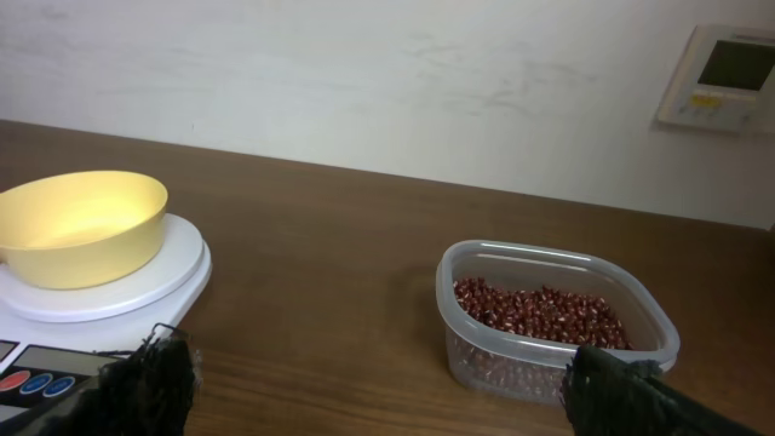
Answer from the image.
> Tell me whether the jaws would still fall short of the scale near [61, 325] once pushed 250 mm along their axis.
no
> How close are the fingertips to the yellow scoop, distance-wise in millimeters? Just the number.
358
> On which side, left or right, of the fingers is the scale near [61, 325]?
left
